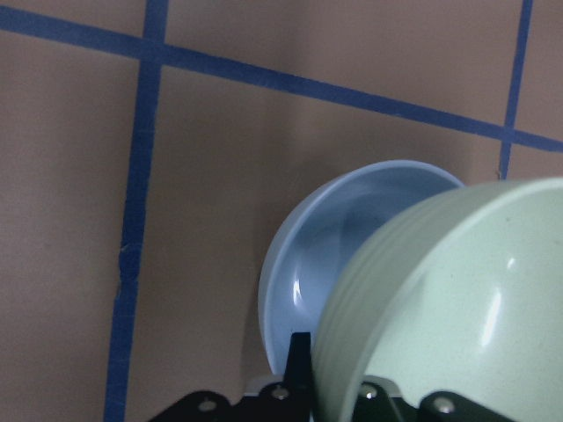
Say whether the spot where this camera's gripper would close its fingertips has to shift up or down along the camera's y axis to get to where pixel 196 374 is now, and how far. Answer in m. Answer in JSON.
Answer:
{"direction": "down", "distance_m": 0.029}

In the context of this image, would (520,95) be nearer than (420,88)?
No

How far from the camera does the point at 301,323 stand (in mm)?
226

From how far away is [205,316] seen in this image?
8.48 inches

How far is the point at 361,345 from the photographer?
10.9 centimetres

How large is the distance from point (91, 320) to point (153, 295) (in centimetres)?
3.0

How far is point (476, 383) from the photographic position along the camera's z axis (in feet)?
0.563

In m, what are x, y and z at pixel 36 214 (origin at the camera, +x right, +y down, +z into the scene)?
(-0.110, 0.001, 0.181)

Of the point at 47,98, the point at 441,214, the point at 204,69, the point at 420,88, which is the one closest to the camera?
the point at 441,214

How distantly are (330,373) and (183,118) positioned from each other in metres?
0.140

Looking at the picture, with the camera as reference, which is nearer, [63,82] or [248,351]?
[63,82]

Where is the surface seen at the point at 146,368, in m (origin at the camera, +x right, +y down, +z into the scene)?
(-0.070, 0.079, 0.207)

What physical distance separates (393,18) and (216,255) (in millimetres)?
172

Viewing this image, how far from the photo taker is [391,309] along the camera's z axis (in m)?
0.106

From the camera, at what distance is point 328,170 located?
234 millimetres

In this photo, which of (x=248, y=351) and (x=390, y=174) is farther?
(x=248, y=351)

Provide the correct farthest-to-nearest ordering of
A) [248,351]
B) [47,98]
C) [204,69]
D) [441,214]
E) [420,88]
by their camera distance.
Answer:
[420,88]
[248,351]
[204,69]
[47,98]
[441,214]

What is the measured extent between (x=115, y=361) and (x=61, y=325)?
0.032m

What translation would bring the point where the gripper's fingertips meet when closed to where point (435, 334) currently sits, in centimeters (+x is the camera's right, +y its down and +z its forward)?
(5.1, -0.6, 1.0)

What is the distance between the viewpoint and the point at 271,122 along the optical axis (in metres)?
0.219

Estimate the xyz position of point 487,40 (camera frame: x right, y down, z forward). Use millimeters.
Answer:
(136, -115, 271)

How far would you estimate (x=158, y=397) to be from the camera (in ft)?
0.692

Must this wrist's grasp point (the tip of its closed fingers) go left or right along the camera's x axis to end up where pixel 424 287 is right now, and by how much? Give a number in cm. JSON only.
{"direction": "right", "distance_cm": 4.4}

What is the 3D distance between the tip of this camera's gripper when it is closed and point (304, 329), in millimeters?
67

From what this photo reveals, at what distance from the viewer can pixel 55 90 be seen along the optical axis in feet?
0.588

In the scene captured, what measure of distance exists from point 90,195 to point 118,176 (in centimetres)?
1.5

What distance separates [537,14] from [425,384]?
26.9 centimetres
